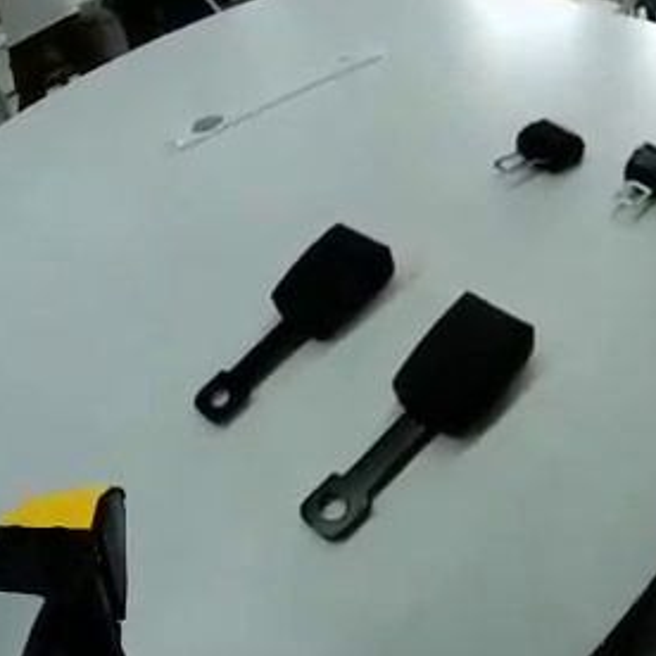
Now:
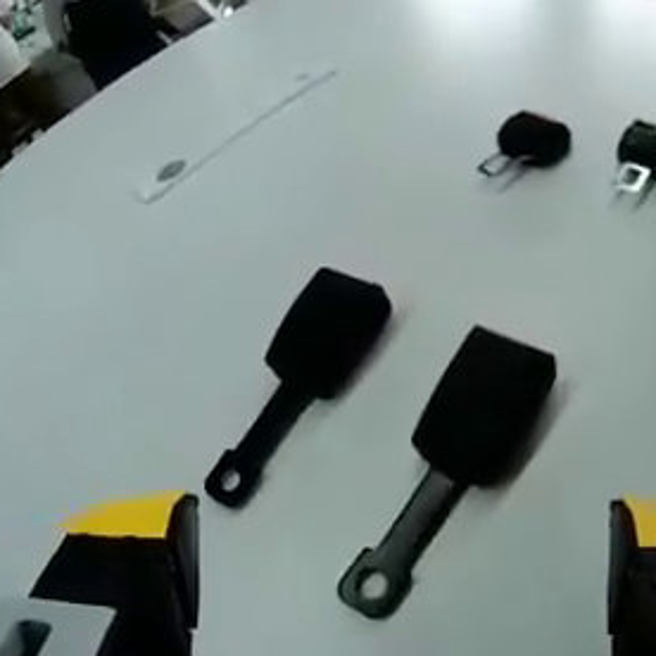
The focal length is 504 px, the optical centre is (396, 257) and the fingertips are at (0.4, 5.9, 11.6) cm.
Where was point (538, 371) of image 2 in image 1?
[517, 340]
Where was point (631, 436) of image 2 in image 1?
[597, 411]
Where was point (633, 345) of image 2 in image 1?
[610, 336]
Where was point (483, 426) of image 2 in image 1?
[459, 381]
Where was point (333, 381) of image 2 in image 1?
[330, 325]
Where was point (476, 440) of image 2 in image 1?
[451, 393]
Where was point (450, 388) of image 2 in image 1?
[433, 343]
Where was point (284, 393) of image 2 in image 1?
[282, 329]
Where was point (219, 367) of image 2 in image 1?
[226, 300]
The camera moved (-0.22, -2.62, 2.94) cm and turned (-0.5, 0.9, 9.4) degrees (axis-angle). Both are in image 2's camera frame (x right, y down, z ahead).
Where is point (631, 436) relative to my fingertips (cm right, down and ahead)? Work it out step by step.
In image 1: (597, 411)
Lens distortion: too large to triangulate
Depth ≈ 23.1 cm
Right of the camera ≈ 12.3 cm
Down from the camera ≈ 9.3 cm
Offset = (right, down, depth) - fingertips = (12.3, 9.3, 23.1) - (0.4, 5.9, 11.6) = (11.9, 3.4, 11.5) cm
Is that point where the fingertips would close? no
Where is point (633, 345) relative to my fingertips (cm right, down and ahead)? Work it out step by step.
In image 1: (610, 336)
Lens distortion: too large to triangulate
Depth ≈ 26.7 cm
Right of the camera ≈ 13.8 cm
Down from the camera ≈ 5.2 cm
Offset = (right, down, depth) - fingertips = (13.8, 5.2, 26.7) - (0.4, 5.9, 11.6) = (13.4, -0.7, 15.1) cm
Is that point where the fingertips would close? no
